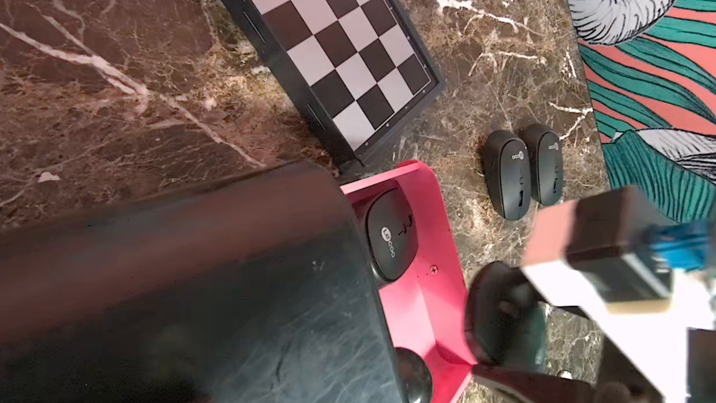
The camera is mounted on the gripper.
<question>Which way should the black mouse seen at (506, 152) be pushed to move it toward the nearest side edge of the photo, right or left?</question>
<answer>Right</answer>
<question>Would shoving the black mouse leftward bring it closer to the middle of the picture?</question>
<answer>Yes</answer>
